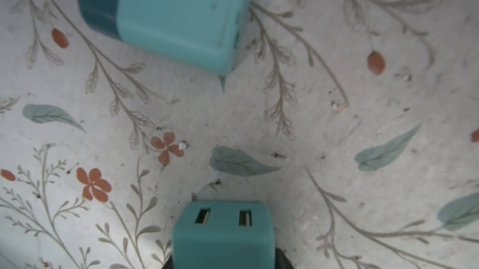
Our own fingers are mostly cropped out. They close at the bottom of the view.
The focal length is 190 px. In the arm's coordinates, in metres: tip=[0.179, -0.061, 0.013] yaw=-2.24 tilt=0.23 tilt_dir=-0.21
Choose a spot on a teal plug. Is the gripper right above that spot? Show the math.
Teal plug: pixel (222, 237)
Going straight down, the gripper lands at: (224, 261)
Error right in the picture ≈ 0.001 m
Error up in the picture ≈ 0.026 m
Picture right, in the arm's axes = (cos(yaw), sin(yaw)) = (cos(-2.24), sin(-2.24)) = (-0.620, -0.784)
Picture up, in the arm's axes = (-sin(yaw), cos(yaw)) = (0.784, -0.620)
Move = error right * picture right + error up * picture up = 0.001 * (-0.620, -0.784) + 0.026 * (0.784, -0.620) = (0.020, -0.017) m
Goal = tip + move = (0.179, -0.061) + (0.020, -0.017) = (0.199, -0.078) m
Length of the move = sqrt(0.020^2 + (-0.017)^2) = 0.026 m
Lined up (within 0.02 m)? 0.026 >= 0.02, so no
